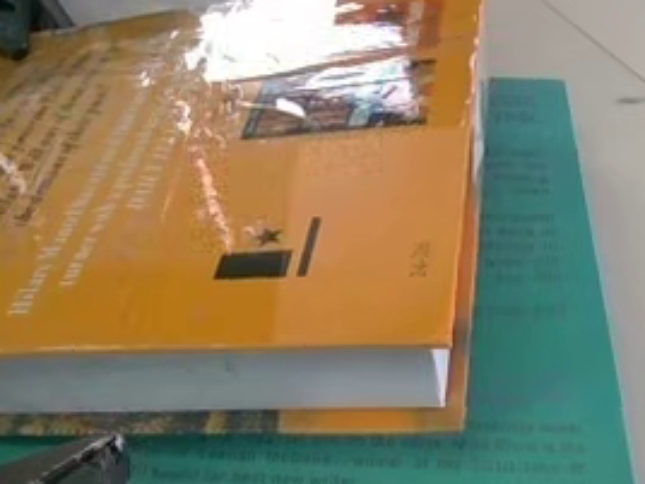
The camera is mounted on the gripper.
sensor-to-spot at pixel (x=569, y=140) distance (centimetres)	30.9
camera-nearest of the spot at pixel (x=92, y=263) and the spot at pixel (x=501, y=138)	spot at pixel (x=92, y=263)
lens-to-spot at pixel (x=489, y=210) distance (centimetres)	28.6
